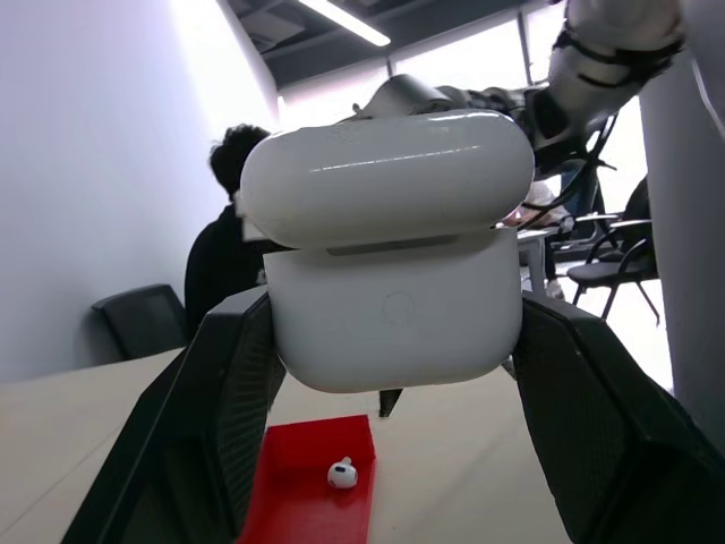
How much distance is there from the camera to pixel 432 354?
0.084 metres

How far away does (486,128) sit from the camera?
0.075m

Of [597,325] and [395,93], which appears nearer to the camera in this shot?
[597,325]

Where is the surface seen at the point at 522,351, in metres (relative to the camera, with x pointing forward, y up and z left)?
(0.090, -0.016, -0.033)

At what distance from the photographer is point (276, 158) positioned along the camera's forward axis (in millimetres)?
76

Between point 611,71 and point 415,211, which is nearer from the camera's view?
point 415,211

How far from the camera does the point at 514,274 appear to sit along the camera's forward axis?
8.6cm

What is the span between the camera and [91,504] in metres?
0.053

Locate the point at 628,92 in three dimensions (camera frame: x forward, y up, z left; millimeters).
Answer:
(311, 130, -190)

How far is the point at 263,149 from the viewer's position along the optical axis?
78 millimetres

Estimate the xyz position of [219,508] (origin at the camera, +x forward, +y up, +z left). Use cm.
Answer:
(6.4, -3.4, 2.1)

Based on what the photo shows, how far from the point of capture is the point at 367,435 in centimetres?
32.5

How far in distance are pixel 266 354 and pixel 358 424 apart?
25.6 cm

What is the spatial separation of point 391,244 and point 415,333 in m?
0.018

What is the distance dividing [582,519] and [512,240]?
1.90 inches

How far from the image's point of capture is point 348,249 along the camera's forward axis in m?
0.084

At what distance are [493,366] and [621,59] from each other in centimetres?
29.9

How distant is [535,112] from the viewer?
1.116 feet

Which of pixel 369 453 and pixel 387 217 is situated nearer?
pixel 387 217

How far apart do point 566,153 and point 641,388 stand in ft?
1.108
